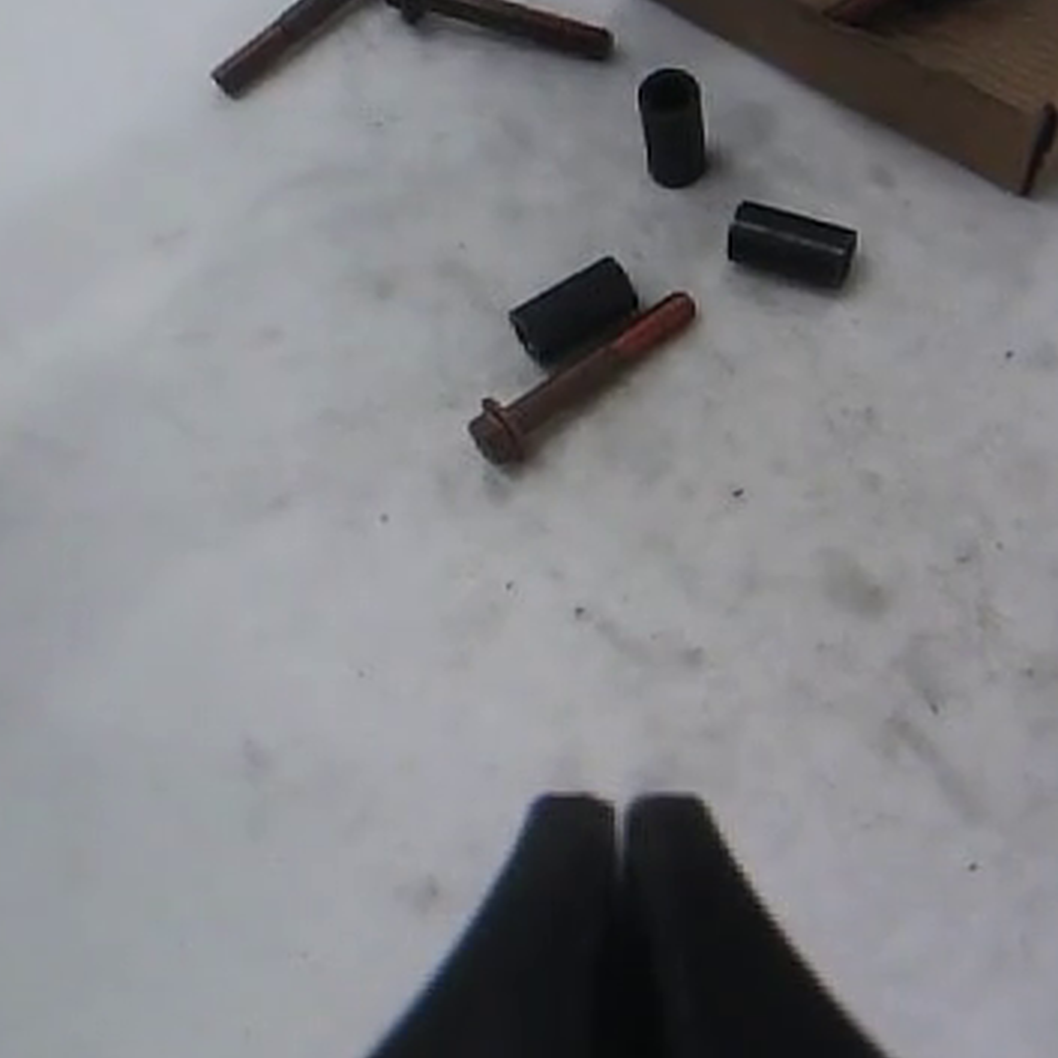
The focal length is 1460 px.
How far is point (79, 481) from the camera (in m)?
0.423
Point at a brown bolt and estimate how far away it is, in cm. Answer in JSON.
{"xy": [508, 427], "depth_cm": 39.8}
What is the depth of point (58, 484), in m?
0.423
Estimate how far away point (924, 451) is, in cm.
39.9
